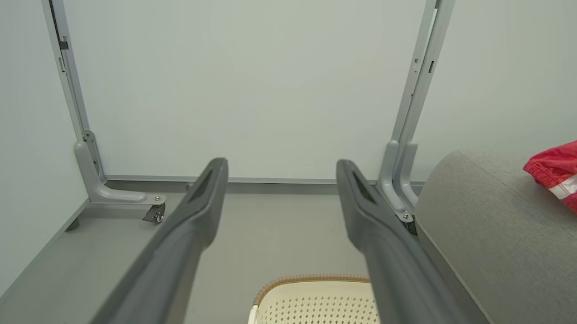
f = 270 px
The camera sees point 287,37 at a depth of 818mm.
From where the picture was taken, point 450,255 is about 659mm away.
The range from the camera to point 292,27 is 807mm.
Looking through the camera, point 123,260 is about 727mm away.
